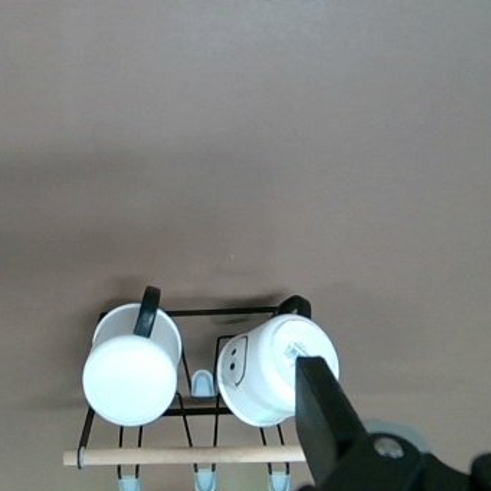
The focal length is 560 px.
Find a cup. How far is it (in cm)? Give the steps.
Position in the image: (131, 365)
Endpoints: (91, 350), (177, 361)
Span in pixels = sqrt((177 - 91)**2 + (361 - 350)**2) = 87 px
Real span ~ 8.0 cm
Distance from the camera = focal length * real span / span in pixels = 560 * 8.0 / 87 = 51.5 cm
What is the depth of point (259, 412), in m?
0.528
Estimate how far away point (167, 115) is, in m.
0.608
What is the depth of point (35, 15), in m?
0.592
